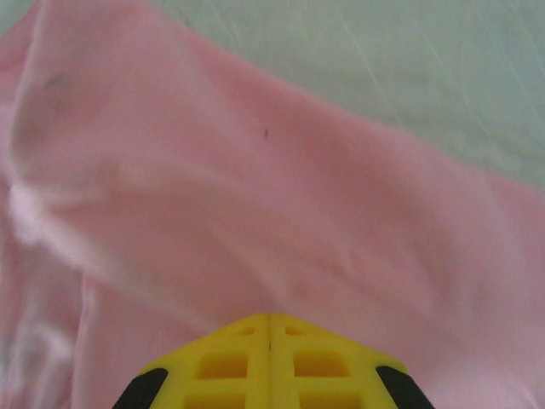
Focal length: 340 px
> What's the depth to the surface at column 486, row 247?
The camera is 4.9 inches from the surface at column 486, row 247.
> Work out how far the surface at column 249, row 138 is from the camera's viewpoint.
It's roughly 4.4 inches from the lens.
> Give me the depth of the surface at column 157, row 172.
That's 4.3 inches.
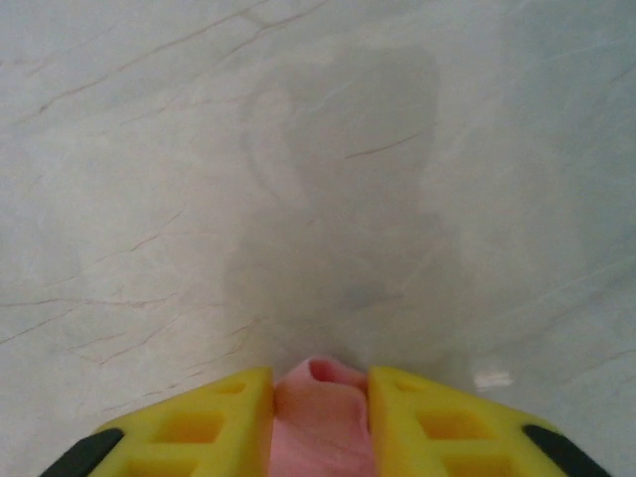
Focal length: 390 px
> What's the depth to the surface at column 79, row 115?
The camera is 3.2 inches from the surface at column 79, row 115.
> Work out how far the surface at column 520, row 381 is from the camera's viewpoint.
It's roughly 3.5 inches from the lens.
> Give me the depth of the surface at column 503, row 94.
That's 2.8 inches.
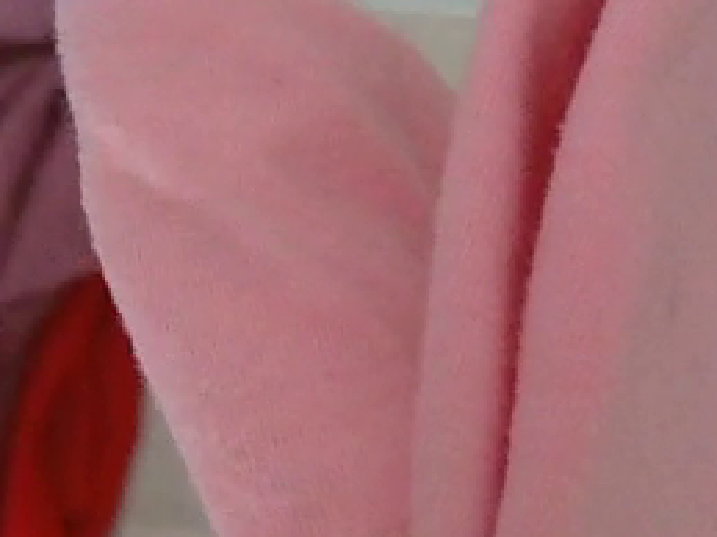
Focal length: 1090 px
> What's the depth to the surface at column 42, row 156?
The camera is 8.8 inches from the surface at column 42, row 156.
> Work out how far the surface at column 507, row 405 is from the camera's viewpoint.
It's roughly 3.4 inches from the lens.
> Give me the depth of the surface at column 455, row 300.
That's 3.5 inches.
